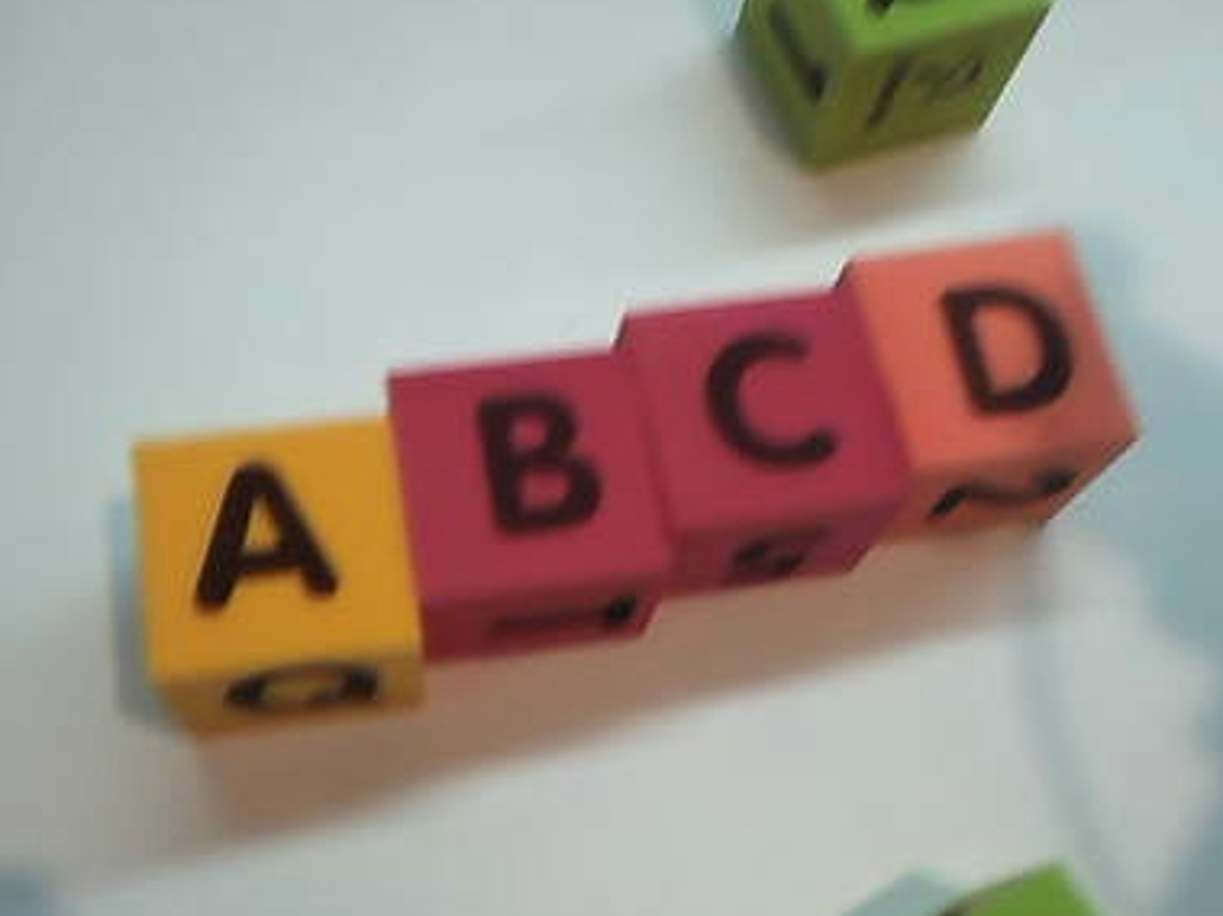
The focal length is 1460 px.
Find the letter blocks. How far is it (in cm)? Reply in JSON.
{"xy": [640, 491], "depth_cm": 28.9}
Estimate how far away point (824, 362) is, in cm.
30.4
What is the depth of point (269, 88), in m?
0.377
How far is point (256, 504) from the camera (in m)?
0.281
